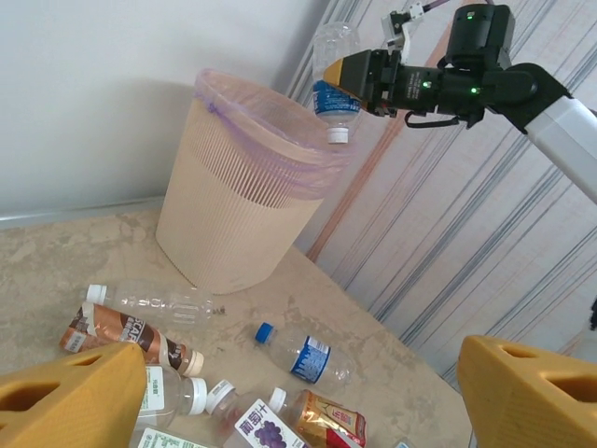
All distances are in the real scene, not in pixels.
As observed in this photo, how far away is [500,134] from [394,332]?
48.0cm

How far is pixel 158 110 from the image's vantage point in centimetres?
71.5

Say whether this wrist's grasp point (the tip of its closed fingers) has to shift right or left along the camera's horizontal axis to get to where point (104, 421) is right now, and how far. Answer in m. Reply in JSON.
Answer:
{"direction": "left", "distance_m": 0.041}

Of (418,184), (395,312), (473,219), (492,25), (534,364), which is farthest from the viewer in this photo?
(395,312)

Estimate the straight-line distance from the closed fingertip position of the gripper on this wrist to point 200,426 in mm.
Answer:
411

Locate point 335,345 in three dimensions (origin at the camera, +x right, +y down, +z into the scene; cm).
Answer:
(7.4, 22.5, 65.9)

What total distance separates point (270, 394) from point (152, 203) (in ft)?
1.630

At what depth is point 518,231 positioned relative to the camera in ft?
2.249

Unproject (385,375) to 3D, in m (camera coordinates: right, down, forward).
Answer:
(0.165, 0.279, 0.656)

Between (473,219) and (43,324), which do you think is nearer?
(43,324)

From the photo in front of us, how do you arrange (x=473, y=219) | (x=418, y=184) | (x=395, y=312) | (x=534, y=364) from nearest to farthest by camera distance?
(x=534, y=364) → (x=473, y=219) → (x=418, y=184) → (x=395, y=312)

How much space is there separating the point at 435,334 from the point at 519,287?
0.653ft

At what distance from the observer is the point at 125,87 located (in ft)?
2.082

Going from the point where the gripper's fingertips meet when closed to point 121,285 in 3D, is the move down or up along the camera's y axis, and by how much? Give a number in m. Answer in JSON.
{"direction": "down", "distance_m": 0.050}

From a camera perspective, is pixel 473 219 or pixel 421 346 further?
pixel 421 346

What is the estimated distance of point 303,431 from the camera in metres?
0.444

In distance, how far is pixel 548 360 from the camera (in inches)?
2.94

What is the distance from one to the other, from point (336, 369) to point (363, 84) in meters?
0.405

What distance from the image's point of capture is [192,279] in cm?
61.8

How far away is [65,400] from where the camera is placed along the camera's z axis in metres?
0.064

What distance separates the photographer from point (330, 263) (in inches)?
35.99

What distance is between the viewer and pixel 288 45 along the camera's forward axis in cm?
86.1

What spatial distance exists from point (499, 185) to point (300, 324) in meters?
0.461

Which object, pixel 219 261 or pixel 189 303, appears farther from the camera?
pixel 219 261

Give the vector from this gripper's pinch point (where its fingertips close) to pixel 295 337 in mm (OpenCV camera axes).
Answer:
(0, 143, 465)

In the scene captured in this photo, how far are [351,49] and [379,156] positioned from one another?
1.082 feet

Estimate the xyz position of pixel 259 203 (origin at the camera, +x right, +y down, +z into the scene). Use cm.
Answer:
(-5.1, -2.6, 53.0)
